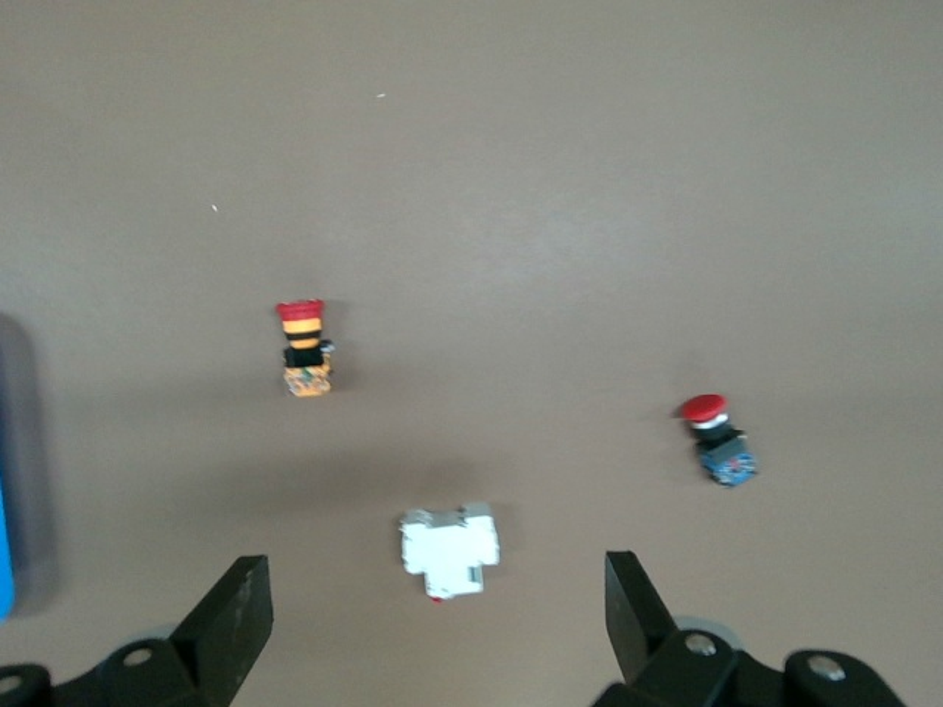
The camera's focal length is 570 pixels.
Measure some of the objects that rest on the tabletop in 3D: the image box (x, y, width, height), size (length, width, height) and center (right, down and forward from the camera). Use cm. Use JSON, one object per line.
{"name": "white plastic toy", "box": [401, 502, 98, 99], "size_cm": [7.8, 7.4, 3.6], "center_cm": [-1.7, 16.7, 49.4]}
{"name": "toy figure with red hat", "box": [681, 393, 75, 95], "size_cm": [8.2, 4.1, 3.1], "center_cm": [21.5, 7.5, 50.2]}

